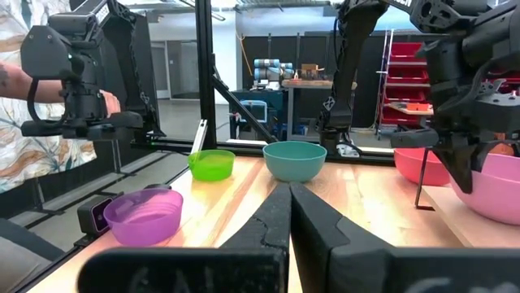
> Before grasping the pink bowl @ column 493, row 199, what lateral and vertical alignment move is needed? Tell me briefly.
29.0 cm right and 12.4 cm down, then it's aligned.
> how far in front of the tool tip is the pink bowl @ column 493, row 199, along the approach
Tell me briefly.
19.5 cm in the pointing direction.
